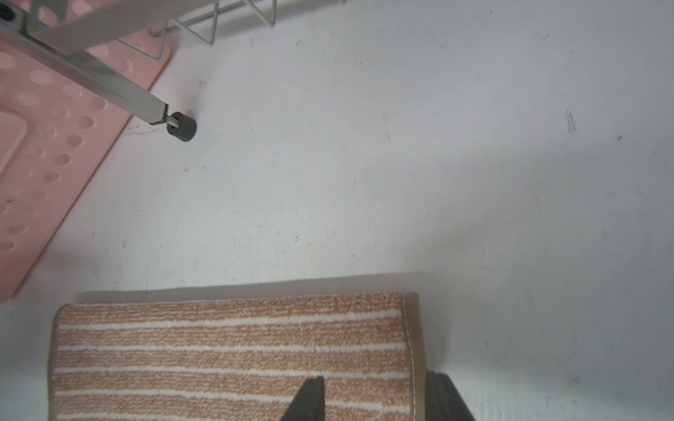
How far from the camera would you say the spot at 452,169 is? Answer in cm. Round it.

15 cm

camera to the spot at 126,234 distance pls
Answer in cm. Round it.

21 cm

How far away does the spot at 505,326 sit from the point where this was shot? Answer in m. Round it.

0.13 m

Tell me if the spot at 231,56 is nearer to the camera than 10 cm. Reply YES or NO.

NO

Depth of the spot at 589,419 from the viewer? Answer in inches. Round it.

5 in

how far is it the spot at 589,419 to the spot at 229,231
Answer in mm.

194 mm

